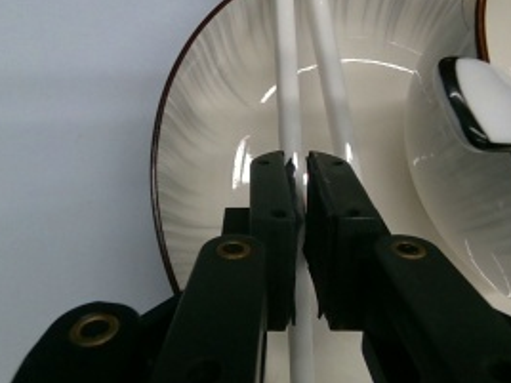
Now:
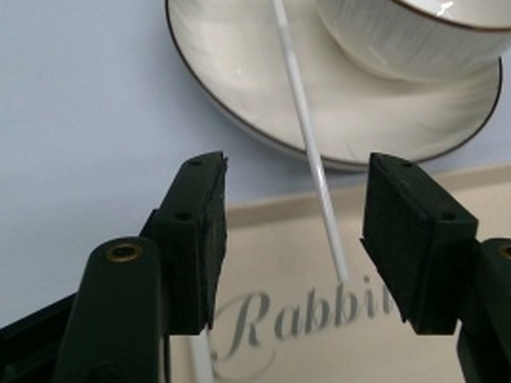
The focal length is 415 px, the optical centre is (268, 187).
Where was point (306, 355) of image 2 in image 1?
out of view
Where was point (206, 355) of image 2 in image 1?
out of view
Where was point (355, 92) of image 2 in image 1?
hidden
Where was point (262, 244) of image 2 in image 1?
out of view
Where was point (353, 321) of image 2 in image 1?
out of view
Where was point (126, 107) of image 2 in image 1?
hidden
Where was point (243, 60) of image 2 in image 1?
hidden
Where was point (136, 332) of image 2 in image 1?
on the gripper
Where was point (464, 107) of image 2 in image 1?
out of view
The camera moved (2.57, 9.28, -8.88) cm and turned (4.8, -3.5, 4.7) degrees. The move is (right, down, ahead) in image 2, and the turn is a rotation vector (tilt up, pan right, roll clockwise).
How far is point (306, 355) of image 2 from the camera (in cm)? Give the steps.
Same point in image 1: out of view, so can't triangulate
Depth by eye ≈ 16.7 cm
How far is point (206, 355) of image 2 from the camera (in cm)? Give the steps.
Same point in image 1: out of view, so can't triangulate
Depth by eye ≈ 15.9 cm
